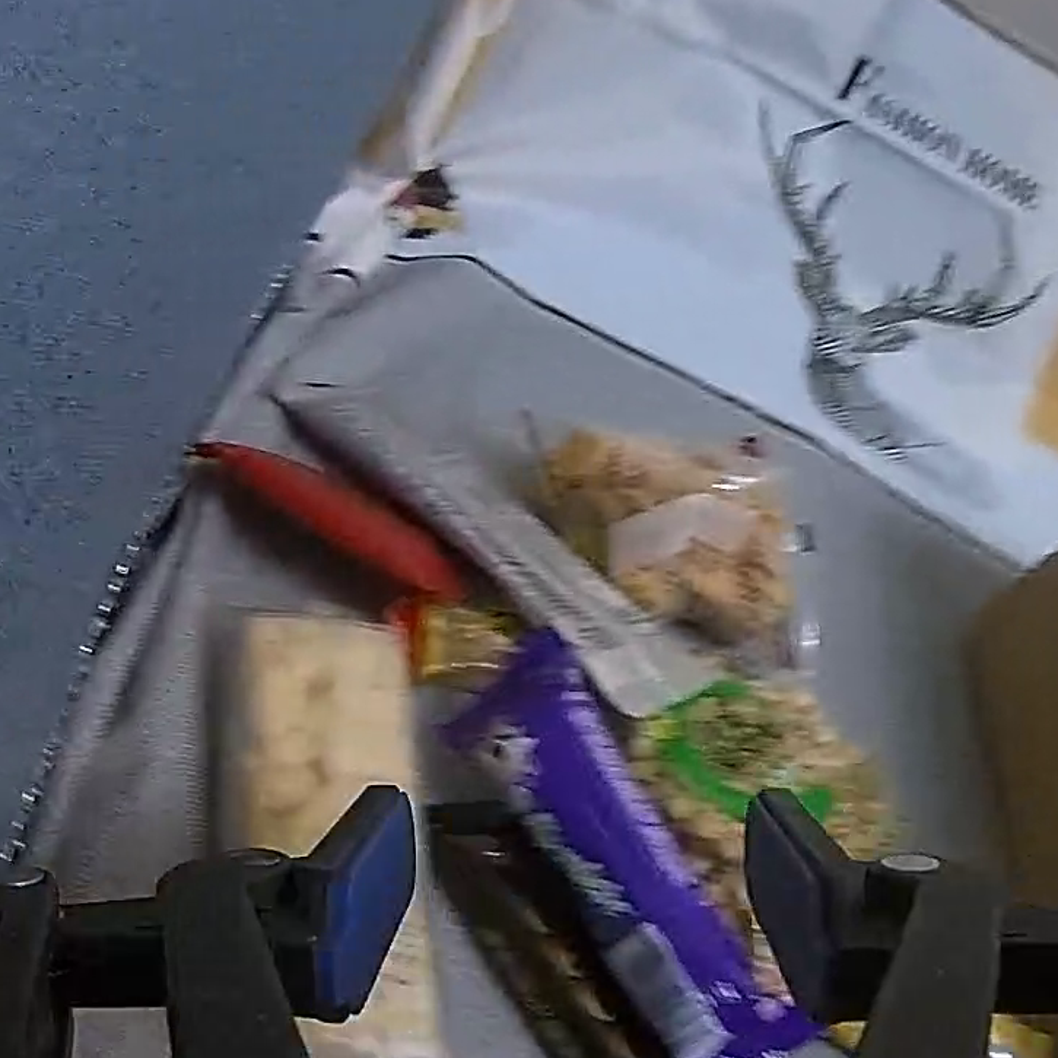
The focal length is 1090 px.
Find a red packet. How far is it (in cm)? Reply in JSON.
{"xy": [337, 511], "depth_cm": 28.9}
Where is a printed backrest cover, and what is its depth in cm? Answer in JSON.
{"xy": [908, 161], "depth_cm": 54.7}
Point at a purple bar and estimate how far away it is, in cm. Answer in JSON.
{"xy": [600, 847], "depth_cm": 23.4}
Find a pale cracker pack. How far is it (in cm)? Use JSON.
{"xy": [323, 744], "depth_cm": 23.0}
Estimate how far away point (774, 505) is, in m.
0.342
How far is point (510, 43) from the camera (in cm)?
50.1
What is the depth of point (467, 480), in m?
0.326
